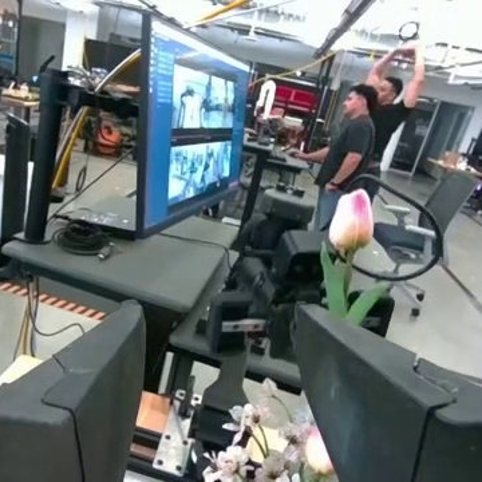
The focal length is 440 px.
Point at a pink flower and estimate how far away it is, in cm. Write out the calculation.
Position in the image: (350, 232)
Opposite edges: (351, 193), (351, 251)
Span in pixels = 251 - 193 = 58 px
Actual span ≈ 4.6 cm
Distance from the camera = focal length * actual span / span in pixels = 440 * 4.6 / 58 = 34.9 cm
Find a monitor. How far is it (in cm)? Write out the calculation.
Position in the image: (193, 75)
Opposite edges: (189, 216), (195, 37)
Span in pixels = sqrt((195 - 189)^2 + (216 - 37)^2) = 179 px
Actual span ≈ 41.5 cm
Distance from the camera = focal length * actual span / span in pixels = 440 * 41.5 / 179 = 102.0 cm
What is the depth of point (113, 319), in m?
0.096
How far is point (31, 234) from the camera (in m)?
1.036
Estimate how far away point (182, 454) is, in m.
0.697
